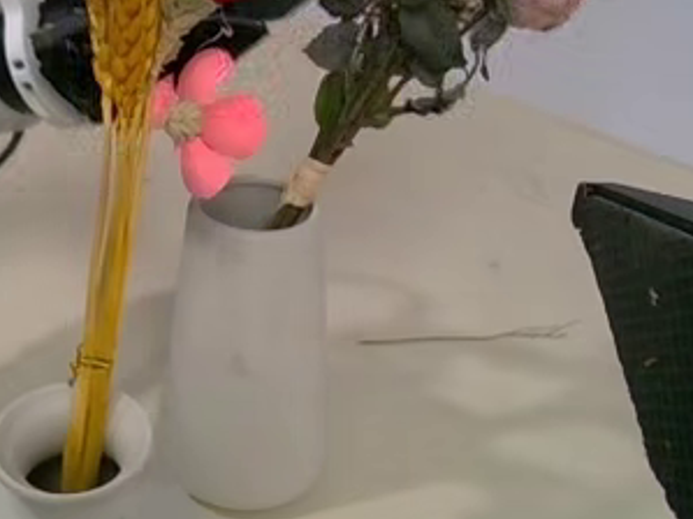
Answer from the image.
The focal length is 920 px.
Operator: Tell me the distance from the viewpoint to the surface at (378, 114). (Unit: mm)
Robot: Close to 336 mm.
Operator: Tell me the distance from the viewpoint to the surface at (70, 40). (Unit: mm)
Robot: Close to 331 mm.
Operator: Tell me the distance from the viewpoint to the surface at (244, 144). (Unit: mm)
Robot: Close to 279 mm.
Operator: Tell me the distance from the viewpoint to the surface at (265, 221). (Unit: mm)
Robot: Close to 369 mm.
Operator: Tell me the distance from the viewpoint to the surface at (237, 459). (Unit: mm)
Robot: Close to 389 mm.
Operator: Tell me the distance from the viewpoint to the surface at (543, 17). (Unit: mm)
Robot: Close to 322 mm.
